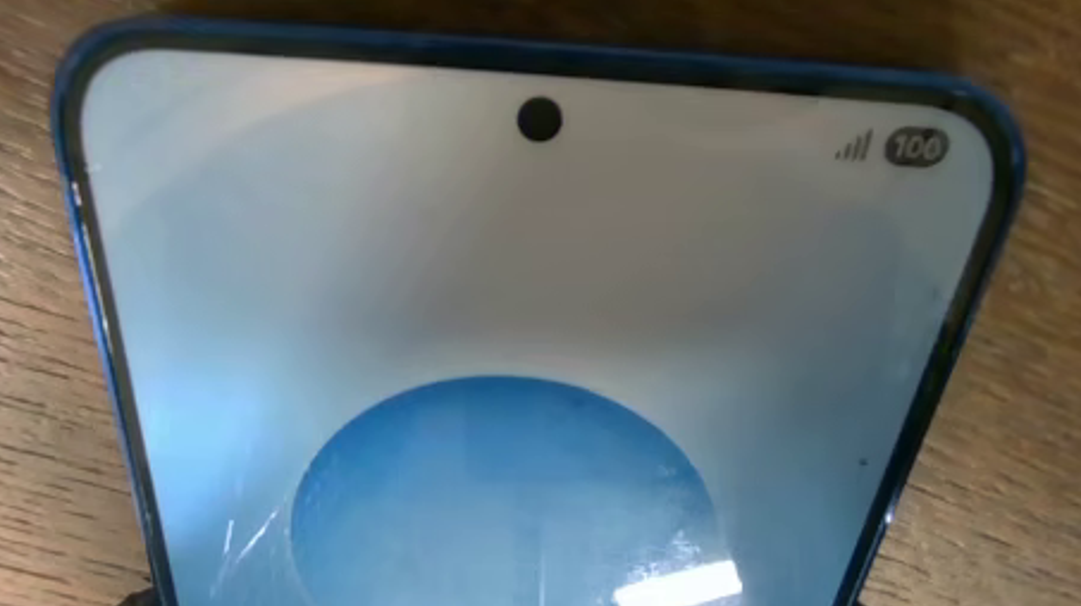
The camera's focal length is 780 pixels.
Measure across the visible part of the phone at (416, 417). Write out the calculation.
Physical size ≈ 7.4 cm
Opposite edges: (113, 400), (916, 446)
Size in pixels = √((916 - 113)² + (446 - 400)²) = 804 px
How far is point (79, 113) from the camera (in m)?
0.06
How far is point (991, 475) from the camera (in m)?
0.09
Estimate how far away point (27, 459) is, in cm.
8.7
